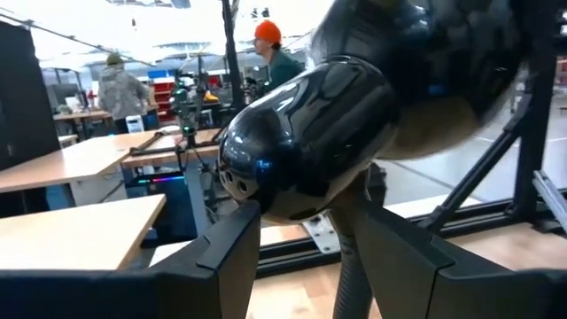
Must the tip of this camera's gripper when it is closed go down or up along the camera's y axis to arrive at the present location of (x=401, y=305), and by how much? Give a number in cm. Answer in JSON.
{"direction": "down", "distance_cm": 1.8}

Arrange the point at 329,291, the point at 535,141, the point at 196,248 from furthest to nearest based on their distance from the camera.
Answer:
1. the point at 535,141
2. the point at 329,291
3. the point at 196,248

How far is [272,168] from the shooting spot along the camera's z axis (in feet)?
0.341

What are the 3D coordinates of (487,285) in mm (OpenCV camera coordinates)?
(33, 20, 46)

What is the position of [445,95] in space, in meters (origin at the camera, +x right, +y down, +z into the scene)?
(0.074, -0.031, 0.133)

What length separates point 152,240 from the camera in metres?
2.173

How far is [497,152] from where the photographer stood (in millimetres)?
529

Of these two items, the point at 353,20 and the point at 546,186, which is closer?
the point at 353,20

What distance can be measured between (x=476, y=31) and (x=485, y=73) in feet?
0.065

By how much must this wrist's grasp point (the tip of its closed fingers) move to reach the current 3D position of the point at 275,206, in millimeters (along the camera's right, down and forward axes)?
(-14, -2, -2)

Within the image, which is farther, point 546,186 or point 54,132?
point 54,132

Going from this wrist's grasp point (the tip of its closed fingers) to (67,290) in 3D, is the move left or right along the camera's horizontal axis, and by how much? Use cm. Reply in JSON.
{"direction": "left", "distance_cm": 3.7}

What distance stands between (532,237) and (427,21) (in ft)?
1.966

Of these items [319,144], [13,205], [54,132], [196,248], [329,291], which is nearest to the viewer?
[196,248]

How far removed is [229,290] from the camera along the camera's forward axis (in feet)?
0.214

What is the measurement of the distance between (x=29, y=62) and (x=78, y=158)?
3.059 feet

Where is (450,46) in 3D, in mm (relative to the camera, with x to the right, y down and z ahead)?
(75, -52, 129)

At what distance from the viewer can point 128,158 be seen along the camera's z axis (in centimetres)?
181.7

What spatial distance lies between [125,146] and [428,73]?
7.904ft

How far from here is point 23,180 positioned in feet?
4.947

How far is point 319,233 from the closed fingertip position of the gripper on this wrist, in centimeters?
48.1

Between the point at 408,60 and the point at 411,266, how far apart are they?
0.313ft

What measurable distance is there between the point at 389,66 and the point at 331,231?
484mm

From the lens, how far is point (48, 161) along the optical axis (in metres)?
1.937

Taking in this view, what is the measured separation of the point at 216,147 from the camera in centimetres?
180.8

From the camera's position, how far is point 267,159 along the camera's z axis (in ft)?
0.343

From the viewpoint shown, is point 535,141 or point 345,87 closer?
point 345,87
